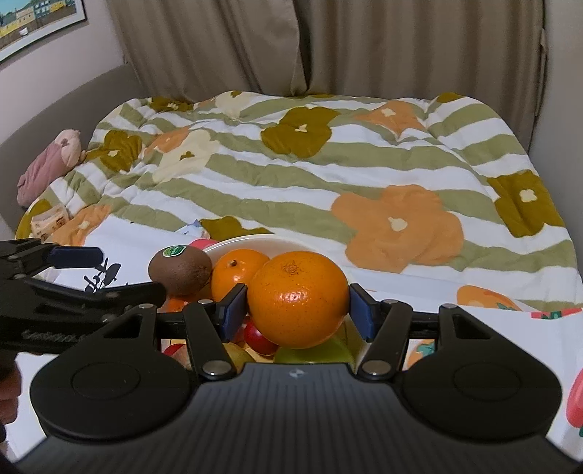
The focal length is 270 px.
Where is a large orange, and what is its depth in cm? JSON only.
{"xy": [298, 293], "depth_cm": 11.9}
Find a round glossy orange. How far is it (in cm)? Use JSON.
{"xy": [237, 265], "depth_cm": 22.3}
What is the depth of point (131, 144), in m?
0.982
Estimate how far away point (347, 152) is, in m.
0.688
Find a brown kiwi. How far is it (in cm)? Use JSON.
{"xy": [183, 269], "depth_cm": 21.0}
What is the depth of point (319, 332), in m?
0.119
